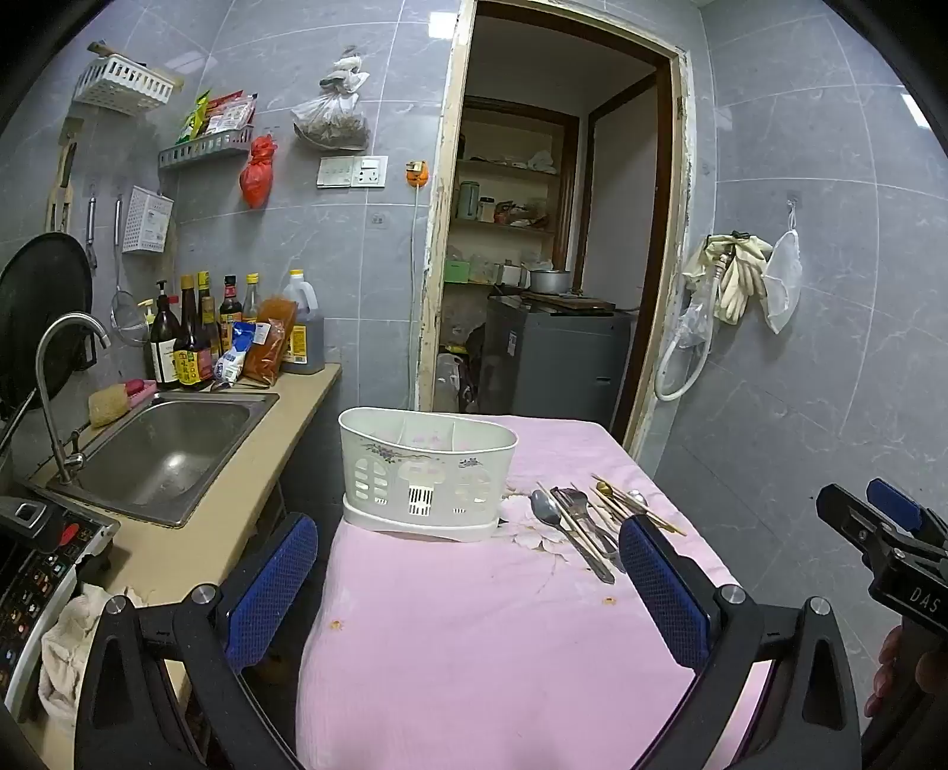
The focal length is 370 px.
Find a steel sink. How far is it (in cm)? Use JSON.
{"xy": [160, 456], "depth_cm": 59.2}
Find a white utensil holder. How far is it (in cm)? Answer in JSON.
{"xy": [428, 468], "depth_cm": 35.7}
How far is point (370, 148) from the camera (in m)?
0.698
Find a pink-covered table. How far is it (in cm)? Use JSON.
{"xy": [474, 640], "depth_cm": 28.0}
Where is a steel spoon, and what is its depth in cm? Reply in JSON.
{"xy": [548, 513], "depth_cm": 45.0}
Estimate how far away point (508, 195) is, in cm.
196.7
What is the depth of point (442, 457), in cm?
35.1
